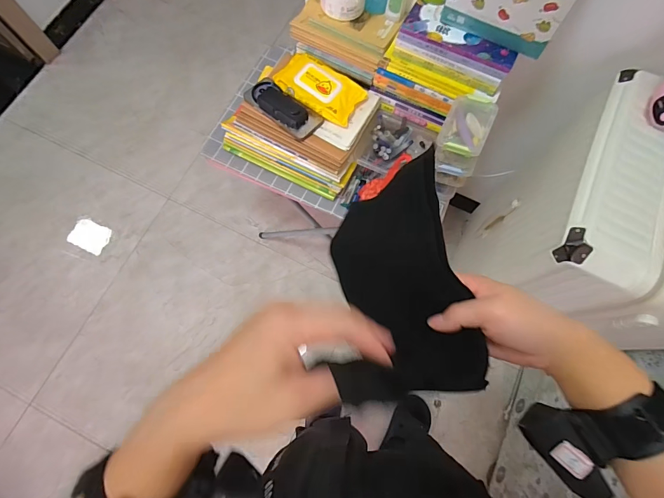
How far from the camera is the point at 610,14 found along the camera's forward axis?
0.655 meters

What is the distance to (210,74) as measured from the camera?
1.403m

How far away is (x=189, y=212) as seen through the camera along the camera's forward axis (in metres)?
1.324

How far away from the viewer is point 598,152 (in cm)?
58.6

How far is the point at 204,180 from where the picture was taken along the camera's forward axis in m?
1.361

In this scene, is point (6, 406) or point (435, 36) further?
point (6, 406)

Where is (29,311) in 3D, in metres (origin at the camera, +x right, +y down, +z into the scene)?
(-1.046, 0.216, 1.260)

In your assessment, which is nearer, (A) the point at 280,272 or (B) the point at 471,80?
(B) the point at 471,80

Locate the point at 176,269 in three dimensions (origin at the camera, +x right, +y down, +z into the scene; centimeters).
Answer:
(-53.9, 7.0, 126.7)

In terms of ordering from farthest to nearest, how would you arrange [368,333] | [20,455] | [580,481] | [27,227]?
[27,227]
[20,455]
[580,481]
[368,333]

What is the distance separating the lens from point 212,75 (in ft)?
4.600

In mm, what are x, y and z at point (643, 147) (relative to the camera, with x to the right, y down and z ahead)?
(503, -163, 587)

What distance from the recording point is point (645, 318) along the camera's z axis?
563mm

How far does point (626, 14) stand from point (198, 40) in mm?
1548

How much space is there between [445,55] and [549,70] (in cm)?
29.6

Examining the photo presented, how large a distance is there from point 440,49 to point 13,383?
5.149 feet

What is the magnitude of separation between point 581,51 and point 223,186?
1.120 m

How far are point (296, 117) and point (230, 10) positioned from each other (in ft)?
4.689

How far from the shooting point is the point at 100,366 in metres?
1.205

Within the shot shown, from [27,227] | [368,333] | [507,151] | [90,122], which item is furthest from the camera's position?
[90,122]

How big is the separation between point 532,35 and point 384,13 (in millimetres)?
317

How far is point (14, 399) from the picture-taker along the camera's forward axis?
1.177 meters

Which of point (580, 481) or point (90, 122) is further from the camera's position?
point (90, 122)
